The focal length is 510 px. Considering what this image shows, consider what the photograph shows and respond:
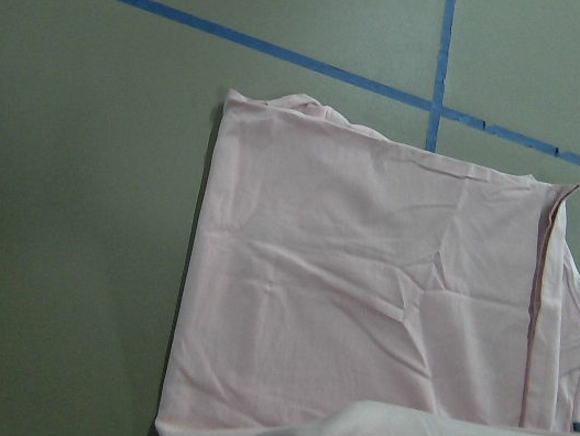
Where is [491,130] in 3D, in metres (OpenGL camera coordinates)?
(0.179, 0.078, -0.456)

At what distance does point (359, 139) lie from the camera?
419 mm

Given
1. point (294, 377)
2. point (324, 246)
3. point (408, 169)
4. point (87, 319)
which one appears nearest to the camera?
point (87, 319)

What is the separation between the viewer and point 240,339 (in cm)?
36.2

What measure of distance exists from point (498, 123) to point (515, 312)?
16.5cm

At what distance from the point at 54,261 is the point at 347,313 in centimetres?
21.1

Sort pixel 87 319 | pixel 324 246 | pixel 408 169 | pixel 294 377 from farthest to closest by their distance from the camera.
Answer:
pixel 408 169
pixel 324 246
pixel 294 377
pixel 87 319

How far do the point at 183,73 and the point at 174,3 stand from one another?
0.194 ft

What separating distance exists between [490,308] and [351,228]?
0.133 meters

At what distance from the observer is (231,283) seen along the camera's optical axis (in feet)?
1.208

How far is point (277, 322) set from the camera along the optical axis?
14.66 inches

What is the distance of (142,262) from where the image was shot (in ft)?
1.169

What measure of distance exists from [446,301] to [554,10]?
0.318m

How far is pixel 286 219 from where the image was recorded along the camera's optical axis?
15.30 inches

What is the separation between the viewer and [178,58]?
1.282 ft

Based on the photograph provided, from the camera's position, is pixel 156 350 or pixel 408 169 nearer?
pixel 156 350

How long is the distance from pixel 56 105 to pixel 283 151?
0.168m

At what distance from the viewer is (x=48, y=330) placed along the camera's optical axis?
33.2 cm

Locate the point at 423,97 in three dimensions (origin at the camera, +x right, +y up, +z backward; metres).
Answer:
(0.115, 0.105, -0.443)

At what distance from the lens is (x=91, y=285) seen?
345mm

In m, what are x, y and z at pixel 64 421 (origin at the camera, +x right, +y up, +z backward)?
(-0.143, -0.129, -0.325)

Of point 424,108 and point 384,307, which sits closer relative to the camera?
point 384,307

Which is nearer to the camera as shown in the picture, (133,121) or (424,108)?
(133,121)
